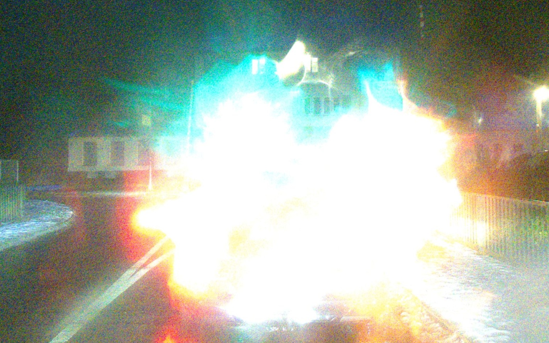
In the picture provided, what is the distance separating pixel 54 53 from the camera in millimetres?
67275

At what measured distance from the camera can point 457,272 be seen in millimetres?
8499

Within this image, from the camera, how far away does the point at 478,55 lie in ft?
40.7

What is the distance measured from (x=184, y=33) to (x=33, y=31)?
17.6 m

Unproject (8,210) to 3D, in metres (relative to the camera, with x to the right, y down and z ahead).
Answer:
(-6.47, 0.89, 15.24)

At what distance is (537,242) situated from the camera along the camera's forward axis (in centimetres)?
825

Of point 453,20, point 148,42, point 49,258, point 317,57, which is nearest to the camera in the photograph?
point 49,258

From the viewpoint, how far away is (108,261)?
10445 mm

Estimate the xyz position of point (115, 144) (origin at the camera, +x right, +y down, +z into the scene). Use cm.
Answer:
(-1270, -207, 5020)

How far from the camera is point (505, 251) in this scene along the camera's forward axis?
369 inches

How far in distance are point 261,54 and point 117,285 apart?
42941 millimetres

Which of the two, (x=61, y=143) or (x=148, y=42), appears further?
(x=148, y=42)

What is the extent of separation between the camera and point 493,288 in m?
7.35

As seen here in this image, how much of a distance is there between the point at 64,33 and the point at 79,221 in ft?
204

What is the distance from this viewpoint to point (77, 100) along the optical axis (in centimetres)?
6731

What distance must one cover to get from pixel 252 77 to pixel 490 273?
1681 inches

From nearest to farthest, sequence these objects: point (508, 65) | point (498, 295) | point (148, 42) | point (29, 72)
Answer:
1. point (498, 295)
2. point (508, 65)
3. point (29, 72)
4. point (148, 42)

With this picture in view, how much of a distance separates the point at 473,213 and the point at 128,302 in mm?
6323

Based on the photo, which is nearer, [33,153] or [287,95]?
[287,95]

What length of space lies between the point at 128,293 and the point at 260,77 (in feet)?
141

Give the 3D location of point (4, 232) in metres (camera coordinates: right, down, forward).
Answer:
(-5.87, 1.27, 13.65)

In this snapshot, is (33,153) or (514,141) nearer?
(514,141)

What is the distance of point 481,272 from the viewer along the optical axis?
8.26m
